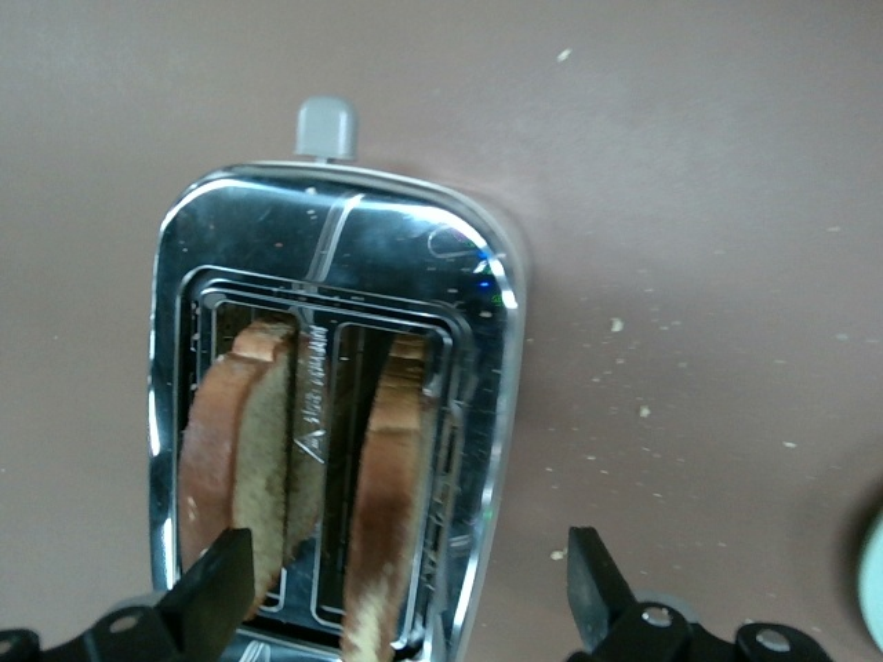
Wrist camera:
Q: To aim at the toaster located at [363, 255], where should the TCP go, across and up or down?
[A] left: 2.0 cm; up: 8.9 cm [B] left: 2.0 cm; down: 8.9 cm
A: [A]
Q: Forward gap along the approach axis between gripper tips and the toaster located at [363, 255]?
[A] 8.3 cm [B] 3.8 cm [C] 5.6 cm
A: [B]
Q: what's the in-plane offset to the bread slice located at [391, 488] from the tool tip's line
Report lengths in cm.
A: Left: 0.7 cm; up: 1.3 cm.
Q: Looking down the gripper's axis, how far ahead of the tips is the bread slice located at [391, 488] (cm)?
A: 0.9 cm.
